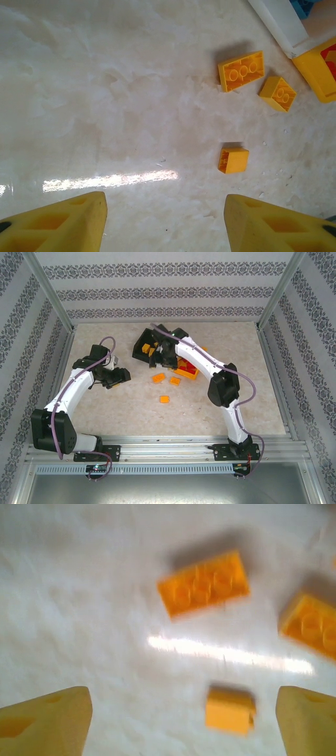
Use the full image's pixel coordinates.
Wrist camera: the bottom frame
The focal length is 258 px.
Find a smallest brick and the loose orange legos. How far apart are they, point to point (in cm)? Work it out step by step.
Smallest brick: at (230, 709), depth ≈ 21.9 cm
Loose orange legos: at (202, 583), depth ≈ 18.4 cm
Offset across the image ≈ 10.9 cm
Depth offset = 21.9 - 18.4 = 3.5 cm
Distance = √(offset across the image² + depth offset²) = √(10.9² + 3.5²) = 11.4 cm
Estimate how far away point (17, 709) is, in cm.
7.2
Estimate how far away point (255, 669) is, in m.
0.217
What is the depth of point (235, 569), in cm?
17.3
